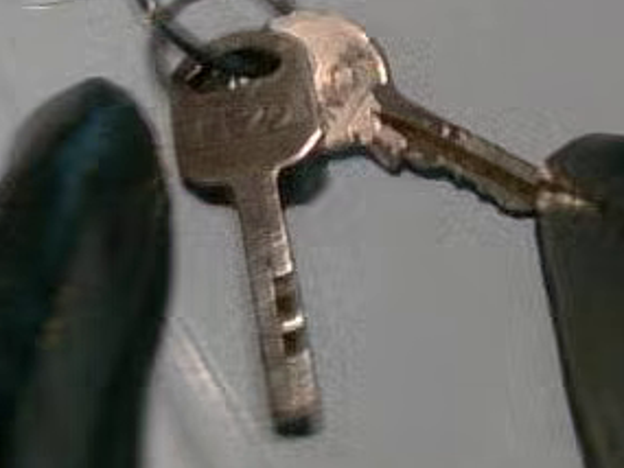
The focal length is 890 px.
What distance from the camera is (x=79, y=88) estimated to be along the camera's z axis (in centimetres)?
10.8

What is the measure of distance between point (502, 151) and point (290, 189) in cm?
2.7

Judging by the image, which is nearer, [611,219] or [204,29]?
[611,219]

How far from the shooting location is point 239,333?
0.098m

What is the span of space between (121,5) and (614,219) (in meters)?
0.070

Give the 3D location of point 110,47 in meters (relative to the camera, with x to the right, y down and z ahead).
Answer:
(-0.027, -0.025, 0.115)

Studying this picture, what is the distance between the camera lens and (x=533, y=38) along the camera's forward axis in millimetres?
123

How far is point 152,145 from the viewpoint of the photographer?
11.1cm

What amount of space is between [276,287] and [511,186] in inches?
1.24

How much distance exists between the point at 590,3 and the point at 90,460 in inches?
3.69

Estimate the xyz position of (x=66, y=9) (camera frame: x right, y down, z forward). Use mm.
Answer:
(-34, -31, 117)

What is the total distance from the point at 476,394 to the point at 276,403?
0.021 m

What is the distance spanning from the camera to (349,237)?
0.342ft

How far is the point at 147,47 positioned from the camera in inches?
4.53

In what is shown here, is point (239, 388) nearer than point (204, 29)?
Yes

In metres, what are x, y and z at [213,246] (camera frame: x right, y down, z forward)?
(-0.012, 0.001, 0.106)

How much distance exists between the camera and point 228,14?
0.120 metres

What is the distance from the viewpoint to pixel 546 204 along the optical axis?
0.347ft

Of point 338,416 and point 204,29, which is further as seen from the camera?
point 204,29

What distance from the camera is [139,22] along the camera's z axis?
4.62 inches
